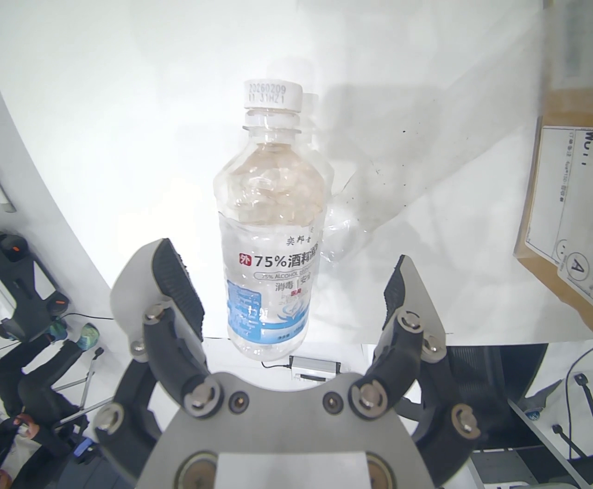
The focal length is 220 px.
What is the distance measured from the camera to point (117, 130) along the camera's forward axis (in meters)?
0.163

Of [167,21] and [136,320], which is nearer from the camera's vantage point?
[136,320]

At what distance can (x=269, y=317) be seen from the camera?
0.128 metres

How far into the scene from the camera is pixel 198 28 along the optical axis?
0.122m

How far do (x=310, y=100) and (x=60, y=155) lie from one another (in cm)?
22.4

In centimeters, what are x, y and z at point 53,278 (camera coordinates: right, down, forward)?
(-157.0, 21.4, 137.5)

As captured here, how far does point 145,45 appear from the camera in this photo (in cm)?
13.1

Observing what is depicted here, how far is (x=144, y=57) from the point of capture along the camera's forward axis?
13.4 centimetres

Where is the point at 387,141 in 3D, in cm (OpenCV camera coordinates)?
(6.1, -6.5, 13.5)

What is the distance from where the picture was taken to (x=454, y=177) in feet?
0.449

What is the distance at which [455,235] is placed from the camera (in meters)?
0.155

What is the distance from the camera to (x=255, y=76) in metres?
0.130

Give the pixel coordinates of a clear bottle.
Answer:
[270,240]

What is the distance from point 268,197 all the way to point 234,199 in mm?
17

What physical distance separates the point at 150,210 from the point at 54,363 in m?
1.944

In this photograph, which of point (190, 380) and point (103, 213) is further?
point (103, 213)

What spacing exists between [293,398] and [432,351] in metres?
0.056

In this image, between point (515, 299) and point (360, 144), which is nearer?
point (360, 144)
